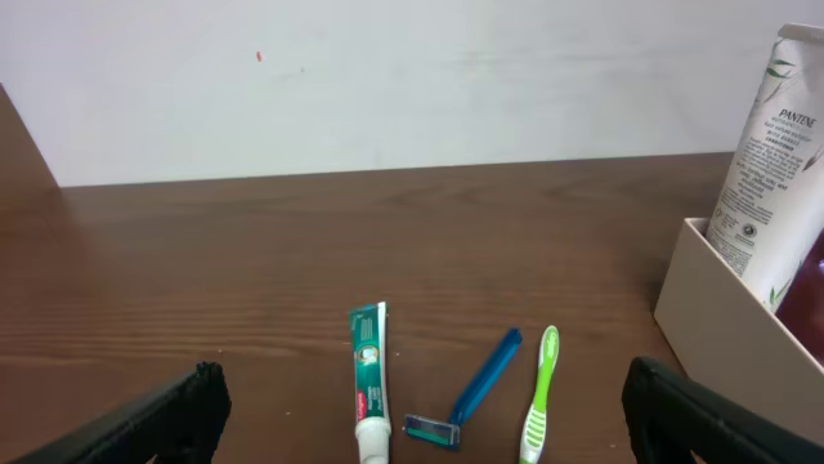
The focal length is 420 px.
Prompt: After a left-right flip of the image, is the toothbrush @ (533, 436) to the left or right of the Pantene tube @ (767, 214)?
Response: right

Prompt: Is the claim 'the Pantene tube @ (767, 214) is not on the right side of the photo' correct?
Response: no

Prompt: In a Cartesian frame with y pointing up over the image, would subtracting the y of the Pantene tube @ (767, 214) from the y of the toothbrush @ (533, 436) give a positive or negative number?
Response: negative

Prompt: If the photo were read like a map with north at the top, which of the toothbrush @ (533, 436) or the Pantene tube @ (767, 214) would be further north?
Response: the Pantene tube

